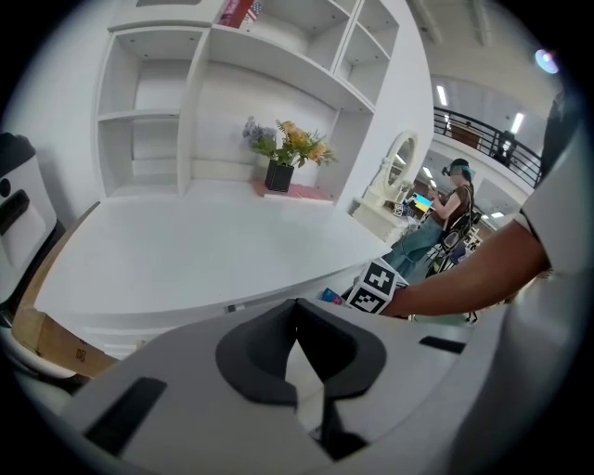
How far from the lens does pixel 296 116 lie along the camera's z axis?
1.863ft

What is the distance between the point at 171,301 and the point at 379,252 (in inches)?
22.64

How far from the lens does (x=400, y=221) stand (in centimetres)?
102.8

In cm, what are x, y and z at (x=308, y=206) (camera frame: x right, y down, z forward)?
(6.2, -12.2, 60.7)

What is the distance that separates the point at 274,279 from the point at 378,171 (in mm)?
1378

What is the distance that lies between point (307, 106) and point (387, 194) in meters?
1.234

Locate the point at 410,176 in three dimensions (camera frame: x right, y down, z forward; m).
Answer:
(1.536, -0.760, 1.460)

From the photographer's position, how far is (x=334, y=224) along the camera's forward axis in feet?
1.744

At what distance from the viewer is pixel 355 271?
1.715 ft

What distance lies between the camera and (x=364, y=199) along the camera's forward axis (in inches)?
47.34

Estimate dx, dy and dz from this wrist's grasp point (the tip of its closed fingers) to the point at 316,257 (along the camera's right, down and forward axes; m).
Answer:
(0.045, 0.004, 0.227)

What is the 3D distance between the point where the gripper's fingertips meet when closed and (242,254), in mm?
197

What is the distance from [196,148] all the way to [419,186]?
19.261ft

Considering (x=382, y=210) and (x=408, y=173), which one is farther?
(x=408, y=173)

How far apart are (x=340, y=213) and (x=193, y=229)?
60.3cm

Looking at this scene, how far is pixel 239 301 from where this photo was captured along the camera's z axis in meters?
0.198

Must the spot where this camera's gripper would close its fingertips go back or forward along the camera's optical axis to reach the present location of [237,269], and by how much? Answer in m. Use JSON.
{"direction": "forward", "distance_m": 0.128}

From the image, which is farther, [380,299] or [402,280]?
[402,280]

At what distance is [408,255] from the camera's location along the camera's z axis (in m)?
1.169

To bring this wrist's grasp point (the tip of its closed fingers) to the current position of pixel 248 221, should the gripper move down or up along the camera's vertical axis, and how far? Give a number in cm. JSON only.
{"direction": "up", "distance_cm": 8.9}

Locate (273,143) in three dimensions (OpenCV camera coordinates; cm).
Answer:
(-8.9, -38.3, 52.6)

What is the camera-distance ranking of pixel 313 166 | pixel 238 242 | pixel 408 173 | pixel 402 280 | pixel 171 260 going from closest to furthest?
1. pixel 171 260
2. pixel 238 242
3. pixel 402 280
4. pixel 313 166
5. pixel 408 173

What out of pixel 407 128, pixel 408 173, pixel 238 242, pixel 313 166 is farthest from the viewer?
pixel 408 173

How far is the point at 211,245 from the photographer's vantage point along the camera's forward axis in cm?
26.3

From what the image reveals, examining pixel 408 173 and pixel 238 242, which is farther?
pixel 408 173

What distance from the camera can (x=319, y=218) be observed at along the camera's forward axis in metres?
0.537

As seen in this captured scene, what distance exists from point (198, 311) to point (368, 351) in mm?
223
